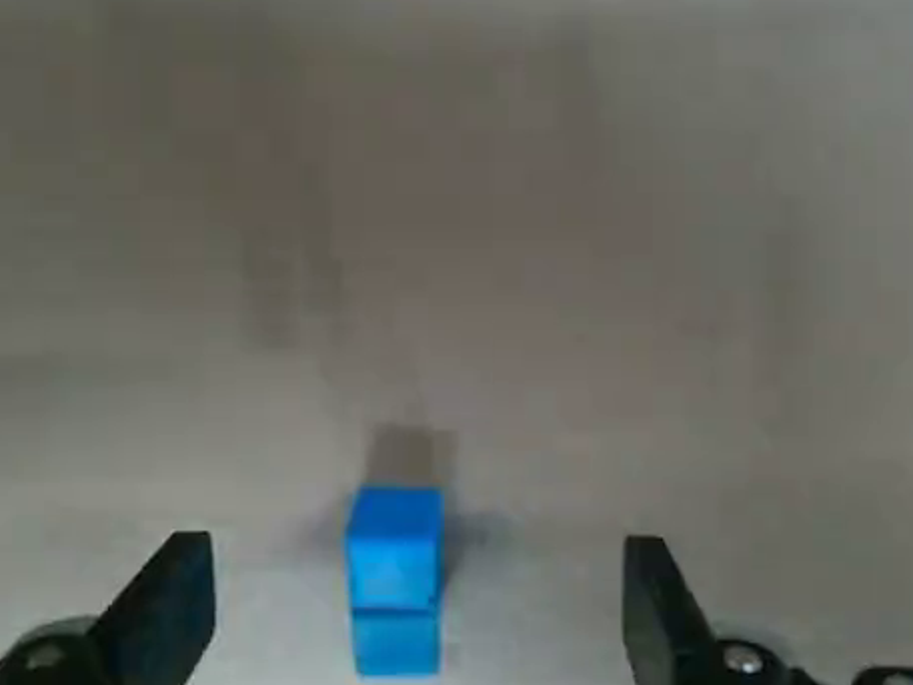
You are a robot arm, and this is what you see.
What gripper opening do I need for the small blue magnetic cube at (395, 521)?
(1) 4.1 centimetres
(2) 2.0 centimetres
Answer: 2
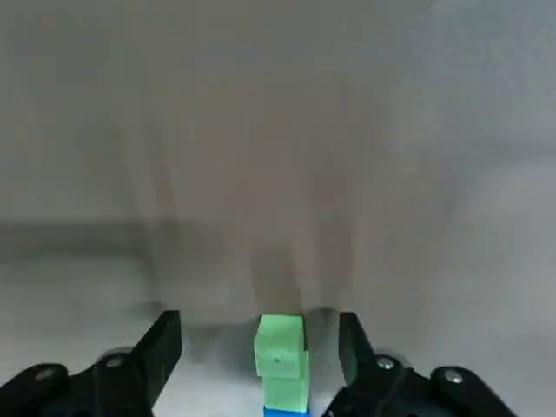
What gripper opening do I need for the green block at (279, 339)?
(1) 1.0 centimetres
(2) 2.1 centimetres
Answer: 2
